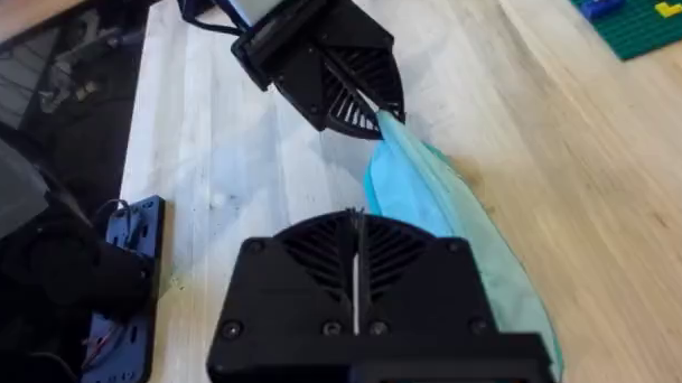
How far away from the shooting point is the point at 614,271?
0.280m

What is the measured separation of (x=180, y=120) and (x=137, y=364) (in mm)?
301

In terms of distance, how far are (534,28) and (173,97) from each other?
46.2 cm

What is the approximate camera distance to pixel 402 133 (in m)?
0.281

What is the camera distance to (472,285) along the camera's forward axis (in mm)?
127

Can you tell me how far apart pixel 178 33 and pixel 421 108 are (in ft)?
1.500

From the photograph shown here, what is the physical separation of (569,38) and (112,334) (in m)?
0.521

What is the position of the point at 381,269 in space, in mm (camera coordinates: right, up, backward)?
(14, -27, -141)

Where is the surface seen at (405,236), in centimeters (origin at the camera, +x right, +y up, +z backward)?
(2.5, -1.7, -15.5)

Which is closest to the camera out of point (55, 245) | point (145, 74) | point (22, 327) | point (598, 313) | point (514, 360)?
point (514, 360)

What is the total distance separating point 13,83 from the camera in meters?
2.632

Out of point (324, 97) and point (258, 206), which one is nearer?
point (324, 97)

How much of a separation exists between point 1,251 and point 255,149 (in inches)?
9.39

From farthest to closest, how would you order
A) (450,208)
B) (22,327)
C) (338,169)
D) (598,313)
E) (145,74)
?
(22,327) > (145,74) > (338,169) > (598,313) > (450,208)

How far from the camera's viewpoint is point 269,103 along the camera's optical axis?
0.494 meters

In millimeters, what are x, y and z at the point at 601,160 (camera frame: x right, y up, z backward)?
(206, 24, -318)

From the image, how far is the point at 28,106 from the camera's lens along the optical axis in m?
2.671

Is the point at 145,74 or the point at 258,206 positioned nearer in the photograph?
the point at 258,206

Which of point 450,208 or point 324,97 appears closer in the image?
point 450,208

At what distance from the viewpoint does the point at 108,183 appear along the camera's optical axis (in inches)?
78.81

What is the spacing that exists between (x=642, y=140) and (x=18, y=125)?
3187 mm

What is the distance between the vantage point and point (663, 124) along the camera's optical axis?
1.025 feet

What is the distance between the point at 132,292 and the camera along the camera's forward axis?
0.400 m
